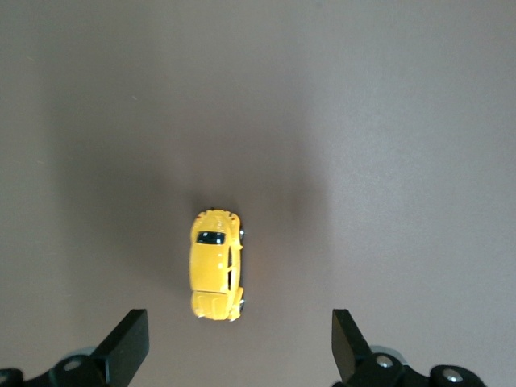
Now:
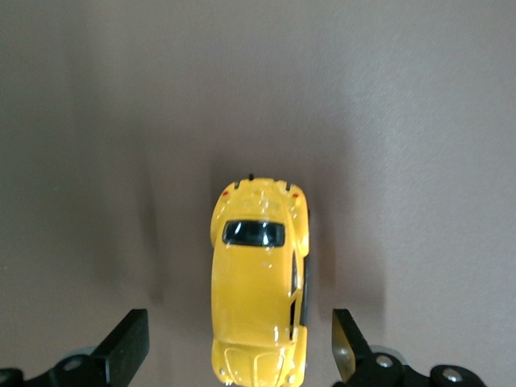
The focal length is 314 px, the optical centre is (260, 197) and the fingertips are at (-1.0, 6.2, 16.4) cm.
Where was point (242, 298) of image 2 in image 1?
[205, 270]
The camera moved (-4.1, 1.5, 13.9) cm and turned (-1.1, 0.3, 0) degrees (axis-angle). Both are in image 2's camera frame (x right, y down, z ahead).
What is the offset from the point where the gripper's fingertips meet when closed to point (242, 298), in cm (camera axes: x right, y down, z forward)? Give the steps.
Same point in image 1: (205, 270)
Lens distortion: small
With the camera's turn undone = (205, 270) rotated by (1.1, -0.3, 0) degrees = (204, 264)
Shift in x = 204 − 242 = -38 px
Pixels from centre = 204 − 260 = -56 px
Depth = (focal length × move right − pixels from centre × move ahead) / shift = (314 × (-4.1) − (-56) × 13.9) / (-38) = (-1287.4 − (-778.4)) / (-38) = -509 / (-38) = 13.4 cm
Right of the camera = (x − centre x) × depth / focal length = (242 − 260) × 13.4 / 314 = -0.8 cm
Down from the camera = (y − centre y) × depth / focal length = (298 − 197) × 13.4 / 314 = 4.3 cm
From the fingertips = (right, down, depth) − fingertips = (-0.8, 4.3, 13.4) − (-1.0, 6.2, 16.4) = (0.2, -1.9, -3.0) cm
Between the fingers? no
